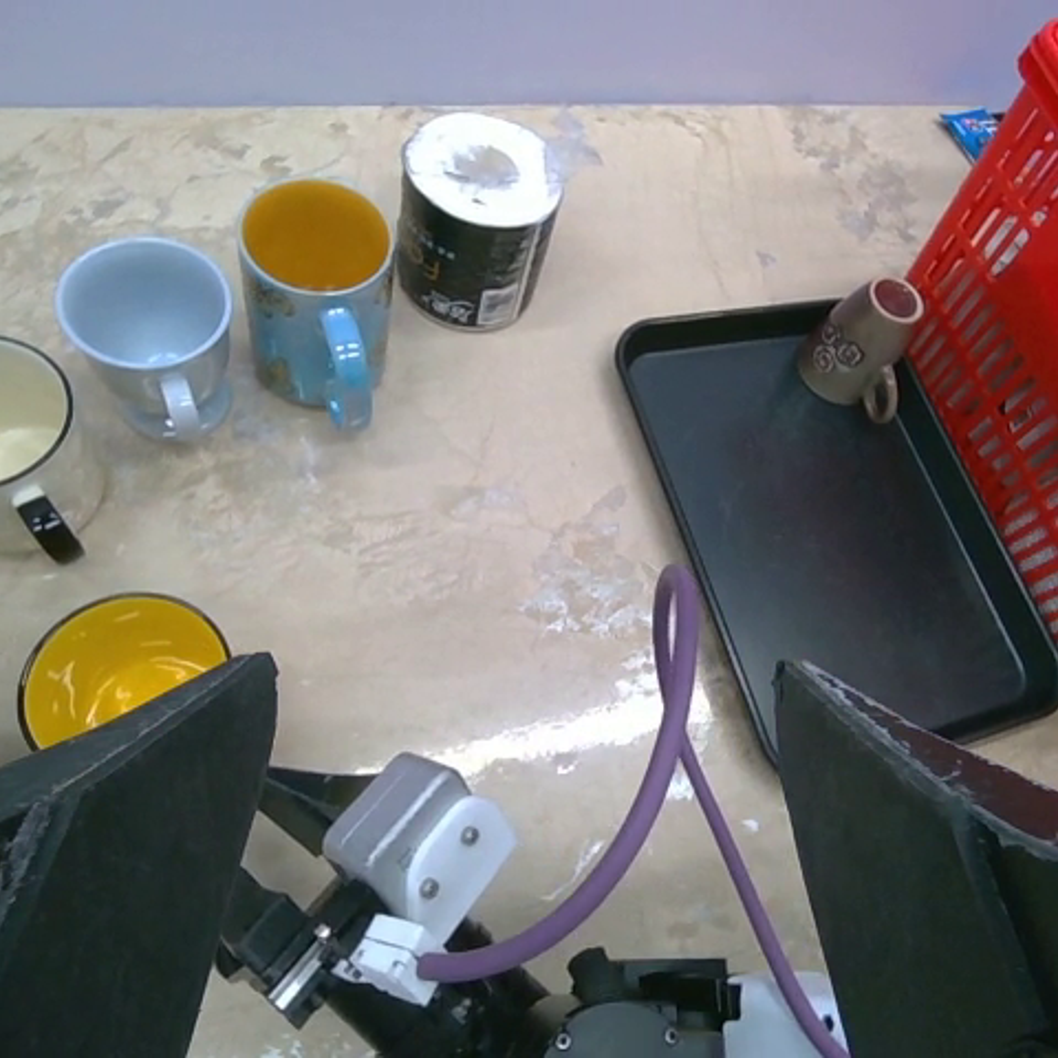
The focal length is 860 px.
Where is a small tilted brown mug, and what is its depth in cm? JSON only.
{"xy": [854, 342], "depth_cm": 61.3}
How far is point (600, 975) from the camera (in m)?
0.34
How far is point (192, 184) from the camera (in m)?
0.60
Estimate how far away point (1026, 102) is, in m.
0.52
